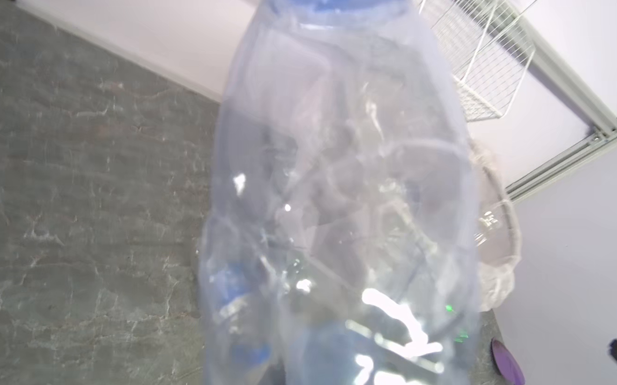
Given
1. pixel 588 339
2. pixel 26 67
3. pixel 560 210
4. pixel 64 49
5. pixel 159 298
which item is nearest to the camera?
pixel 159 298

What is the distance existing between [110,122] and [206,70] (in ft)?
0.66

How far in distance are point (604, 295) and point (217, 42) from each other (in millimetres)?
918

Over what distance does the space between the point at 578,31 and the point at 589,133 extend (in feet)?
0.97

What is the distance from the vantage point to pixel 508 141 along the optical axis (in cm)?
74.6

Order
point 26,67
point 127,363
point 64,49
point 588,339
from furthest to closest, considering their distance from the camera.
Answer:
point 588,339, point 64,49, point 26,67, point 127,363

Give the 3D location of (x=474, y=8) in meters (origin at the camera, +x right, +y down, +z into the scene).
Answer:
(0.272, -0.280, 0.512)

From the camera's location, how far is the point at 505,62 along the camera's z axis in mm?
602

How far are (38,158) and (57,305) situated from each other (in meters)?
0.17

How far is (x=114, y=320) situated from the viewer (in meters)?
0.35

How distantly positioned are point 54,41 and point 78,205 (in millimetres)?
265

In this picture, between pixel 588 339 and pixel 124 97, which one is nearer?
pixel 124 97

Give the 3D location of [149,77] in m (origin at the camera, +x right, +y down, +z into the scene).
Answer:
(-0.268, -0.181, 0.555)

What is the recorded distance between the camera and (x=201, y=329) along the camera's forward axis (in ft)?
1.26

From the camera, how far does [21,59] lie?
0.45 metres

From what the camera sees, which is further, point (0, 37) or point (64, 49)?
point (64, 49)

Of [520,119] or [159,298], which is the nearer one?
[159,298]

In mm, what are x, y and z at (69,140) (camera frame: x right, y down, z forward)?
(-309, -62, 427)

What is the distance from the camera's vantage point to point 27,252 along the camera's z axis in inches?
13.39

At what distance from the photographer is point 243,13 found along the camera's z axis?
0.53 m

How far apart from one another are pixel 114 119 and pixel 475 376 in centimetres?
77.3

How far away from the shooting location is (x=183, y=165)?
50.0cm

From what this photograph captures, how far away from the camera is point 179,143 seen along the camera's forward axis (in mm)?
516
